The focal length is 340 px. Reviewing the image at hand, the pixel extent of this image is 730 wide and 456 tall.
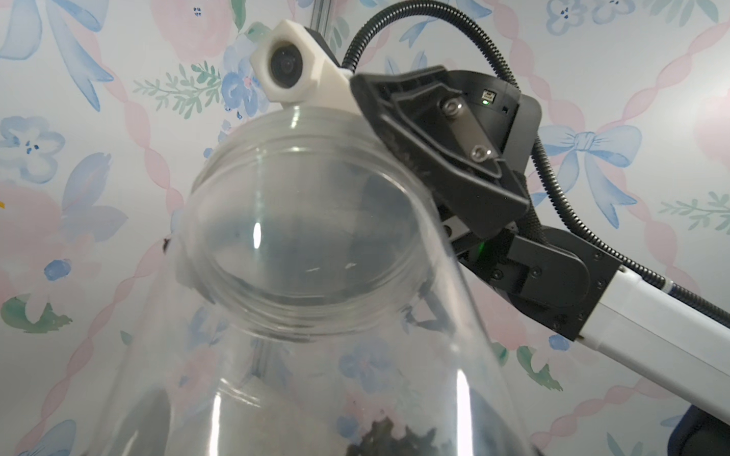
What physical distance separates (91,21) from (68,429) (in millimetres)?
536

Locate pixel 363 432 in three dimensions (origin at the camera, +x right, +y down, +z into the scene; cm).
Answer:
(-0.1, 3.5, 6.6)

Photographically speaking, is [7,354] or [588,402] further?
[588,402]

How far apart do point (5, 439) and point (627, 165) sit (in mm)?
968

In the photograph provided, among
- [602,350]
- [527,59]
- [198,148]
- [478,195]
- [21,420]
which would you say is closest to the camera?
[478,195]

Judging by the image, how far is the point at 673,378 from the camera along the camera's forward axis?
240 millimetres

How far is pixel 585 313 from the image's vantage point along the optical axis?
0.235m

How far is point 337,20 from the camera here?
2.552ft

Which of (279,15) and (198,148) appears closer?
(198,148)

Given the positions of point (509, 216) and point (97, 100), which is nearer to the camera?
point (509, 216)

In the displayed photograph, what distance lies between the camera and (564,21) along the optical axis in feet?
2.027

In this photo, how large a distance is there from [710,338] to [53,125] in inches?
24.47

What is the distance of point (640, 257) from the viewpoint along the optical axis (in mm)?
609

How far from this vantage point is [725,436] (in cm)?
29.4

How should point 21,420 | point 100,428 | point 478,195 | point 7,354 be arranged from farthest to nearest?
1. point 21,420
2. point 7,354
3. point 478,195
4. point 100,428

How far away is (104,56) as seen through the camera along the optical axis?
0.397 metres

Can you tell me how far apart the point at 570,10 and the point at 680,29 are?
0.151 m

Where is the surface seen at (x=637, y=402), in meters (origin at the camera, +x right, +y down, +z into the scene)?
(0.436, 0.262, 0.631)

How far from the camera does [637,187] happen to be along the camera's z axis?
60.2cm

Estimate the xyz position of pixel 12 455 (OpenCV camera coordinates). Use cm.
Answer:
(-46.3, 28.0, 40.8)

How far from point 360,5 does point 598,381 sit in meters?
0.826

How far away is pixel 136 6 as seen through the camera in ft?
1.372

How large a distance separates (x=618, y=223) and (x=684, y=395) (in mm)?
441
